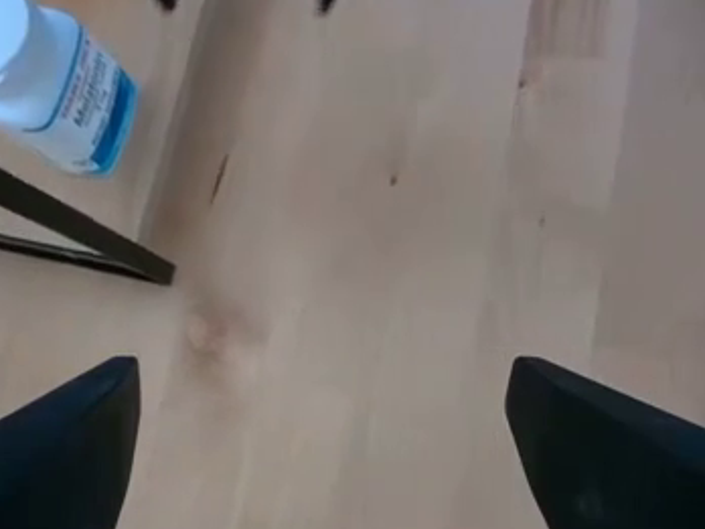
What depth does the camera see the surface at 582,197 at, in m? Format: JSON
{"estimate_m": 0.312}
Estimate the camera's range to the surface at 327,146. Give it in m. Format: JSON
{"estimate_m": 0.332}
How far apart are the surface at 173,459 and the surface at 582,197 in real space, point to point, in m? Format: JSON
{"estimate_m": 0.225}
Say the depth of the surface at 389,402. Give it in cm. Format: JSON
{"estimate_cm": 30.0}
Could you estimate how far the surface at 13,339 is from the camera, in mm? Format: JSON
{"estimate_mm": 329}
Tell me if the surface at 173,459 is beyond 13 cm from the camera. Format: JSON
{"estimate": true}
